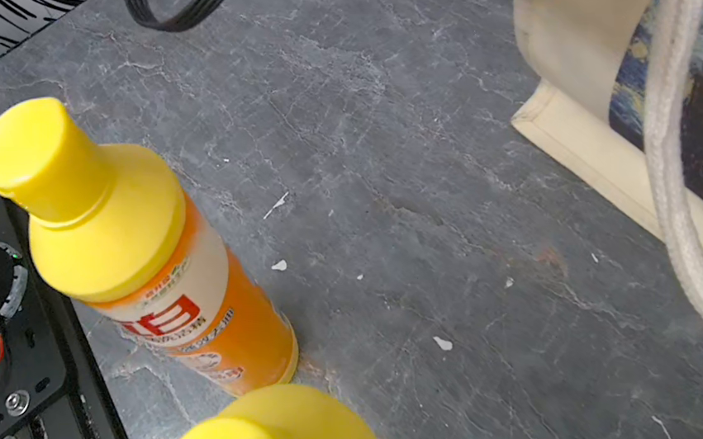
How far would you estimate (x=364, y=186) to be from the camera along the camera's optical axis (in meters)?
0.401

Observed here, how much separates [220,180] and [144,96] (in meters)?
0.120

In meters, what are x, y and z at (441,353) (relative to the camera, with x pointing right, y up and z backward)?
(0.052, -0.073, -0.346)

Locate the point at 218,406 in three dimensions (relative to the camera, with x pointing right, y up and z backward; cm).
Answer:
(-8.5, -10.8, -35.3)

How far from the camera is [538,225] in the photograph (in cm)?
37.0

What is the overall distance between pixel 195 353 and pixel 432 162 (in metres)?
0.220

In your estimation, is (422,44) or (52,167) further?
(422,44)

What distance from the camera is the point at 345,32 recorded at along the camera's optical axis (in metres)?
0.463

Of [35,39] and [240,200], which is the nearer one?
[240,200]

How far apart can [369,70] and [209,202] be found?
6.33 inches

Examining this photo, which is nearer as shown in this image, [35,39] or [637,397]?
[637,397]

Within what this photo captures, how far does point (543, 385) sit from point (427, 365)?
0.211ft

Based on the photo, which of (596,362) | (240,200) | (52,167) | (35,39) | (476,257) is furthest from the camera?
(35,39)

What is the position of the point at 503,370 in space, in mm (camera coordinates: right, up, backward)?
(86, -80, -337)

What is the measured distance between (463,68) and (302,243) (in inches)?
7.00

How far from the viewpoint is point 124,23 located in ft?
1.689

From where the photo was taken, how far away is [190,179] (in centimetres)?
42.6

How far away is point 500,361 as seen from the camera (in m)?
0.340

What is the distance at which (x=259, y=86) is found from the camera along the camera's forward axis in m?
0.454

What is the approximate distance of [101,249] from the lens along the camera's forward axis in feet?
0.557

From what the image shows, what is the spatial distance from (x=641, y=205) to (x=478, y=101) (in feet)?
0.409

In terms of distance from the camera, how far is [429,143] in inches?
15.97

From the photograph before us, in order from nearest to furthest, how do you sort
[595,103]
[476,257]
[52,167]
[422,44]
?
[52,167] < [595,103] < [476,257] < [422,44]
